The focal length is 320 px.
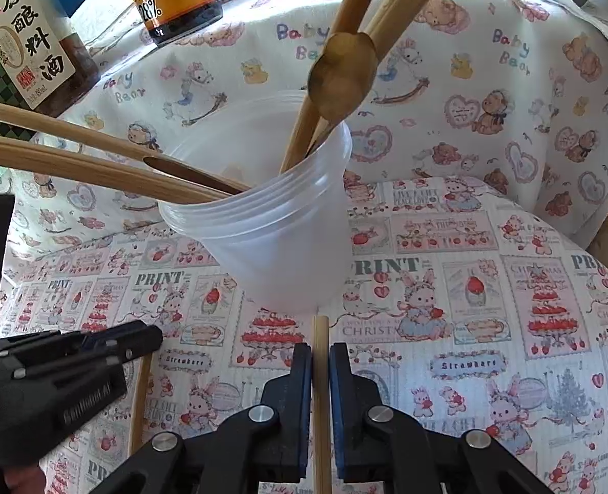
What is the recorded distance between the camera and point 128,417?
17.2 centimetres

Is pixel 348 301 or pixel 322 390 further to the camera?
pixel 348 301

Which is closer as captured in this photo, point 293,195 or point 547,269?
point 293,195

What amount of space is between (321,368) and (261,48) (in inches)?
6.98

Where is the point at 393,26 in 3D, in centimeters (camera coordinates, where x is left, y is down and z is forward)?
(-2.6, -6.7, 7.5)

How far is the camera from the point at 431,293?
178mm

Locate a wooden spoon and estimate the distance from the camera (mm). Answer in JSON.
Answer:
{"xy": [342, 75], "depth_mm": 80}

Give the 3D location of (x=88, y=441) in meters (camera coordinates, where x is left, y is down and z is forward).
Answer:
(0.169, 0.143, 0.164)

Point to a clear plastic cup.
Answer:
(278, 244)

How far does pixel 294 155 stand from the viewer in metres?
0.114

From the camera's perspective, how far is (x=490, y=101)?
6.91 inches

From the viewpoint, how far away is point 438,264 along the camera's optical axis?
18.9 cm

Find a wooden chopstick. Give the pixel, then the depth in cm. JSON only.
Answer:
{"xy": [321, 463], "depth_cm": 10.2}

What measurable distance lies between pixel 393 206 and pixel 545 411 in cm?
17.6

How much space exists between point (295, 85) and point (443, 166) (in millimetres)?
130

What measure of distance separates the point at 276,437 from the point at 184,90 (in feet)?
0.675

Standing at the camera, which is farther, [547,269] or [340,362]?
[547,269]

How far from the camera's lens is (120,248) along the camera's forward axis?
28.8cm

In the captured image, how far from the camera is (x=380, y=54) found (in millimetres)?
83

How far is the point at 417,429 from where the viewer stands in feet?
0.216
